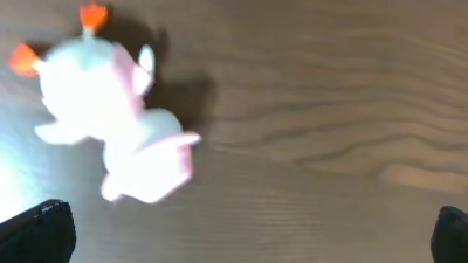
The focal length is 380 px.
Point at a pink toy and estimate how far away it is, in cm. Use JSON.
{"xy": [96, 84], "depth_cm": 20.1}
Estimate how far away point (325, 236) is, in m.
0.314
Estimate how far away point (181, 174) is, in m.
0.222
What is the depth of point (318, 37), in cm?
28.4
